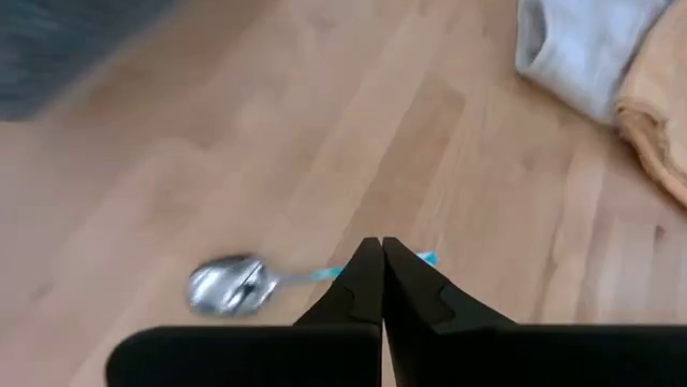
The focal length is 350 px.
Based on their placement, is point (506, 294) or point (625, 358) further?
point (506, 294)

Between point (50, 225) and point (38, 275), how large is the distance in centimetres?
2.6

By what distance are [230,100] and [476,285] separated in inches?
9.30

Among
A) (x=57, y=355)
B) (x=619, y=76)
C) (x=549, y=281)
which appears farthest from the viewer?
(x=619, y=76)

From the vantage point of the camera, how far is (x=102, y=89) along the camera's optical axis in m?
0.209

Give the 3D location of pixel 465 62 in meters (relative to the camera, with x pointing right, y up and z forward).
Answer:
(0.115, 0.130, 0.336)

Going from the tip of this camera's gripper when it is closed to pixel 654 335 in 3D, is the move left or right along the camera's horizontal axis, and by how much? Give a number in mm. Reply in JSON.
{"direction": "right", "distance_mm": 21}

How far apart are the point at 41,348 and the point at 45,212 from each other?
0.227ft

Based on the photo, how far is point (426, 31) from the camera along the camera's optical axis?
325 mm

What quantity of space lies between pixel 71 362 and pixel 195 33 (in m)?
0.210

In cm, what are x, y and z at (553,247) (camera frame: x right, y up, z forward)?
(19.7, -4.8, 32.9)

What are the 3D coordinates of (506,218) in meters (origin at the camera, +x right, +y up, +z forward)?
(0.144, -0.019, 0.313)

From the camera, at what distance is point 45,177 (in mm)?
188

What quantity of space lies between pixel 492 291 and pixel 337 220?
0.148 metres

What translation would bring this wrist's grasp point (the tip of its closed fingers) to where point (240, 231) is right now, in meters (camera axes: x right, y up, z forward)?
(-0.077, -0.003, 0.112)

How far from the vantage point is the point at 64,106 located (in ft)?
0.653

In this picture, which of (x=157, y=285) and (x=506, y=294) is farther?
(x=506, y=294)

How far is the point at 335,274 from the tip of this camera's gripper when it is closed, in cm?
13.6

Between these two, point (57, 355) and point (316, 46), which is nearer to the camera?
point (57, 355)

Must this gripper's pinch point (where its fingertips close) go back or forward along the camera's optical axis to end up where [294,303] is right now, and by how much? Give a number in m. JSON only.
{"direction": "forward", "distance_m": 0.115}

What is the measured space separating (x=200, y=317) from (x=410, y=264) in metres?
0.164

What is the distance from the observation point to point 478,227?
11.73 inches

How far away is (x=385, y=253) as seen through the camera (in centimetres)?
9.4

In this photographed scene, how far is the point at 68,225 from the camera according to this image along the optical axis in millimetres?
187

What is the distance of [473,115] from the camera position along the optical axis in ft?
1.067

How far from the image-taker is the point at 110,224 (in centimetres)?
19.5

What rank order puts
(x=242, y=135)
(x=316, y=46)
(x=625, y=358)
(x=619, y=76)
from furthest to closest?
1. (x=619, y=76)
2. (x=316, y=46)
3. (x=242, y=135)
4. (x=625, y=358)
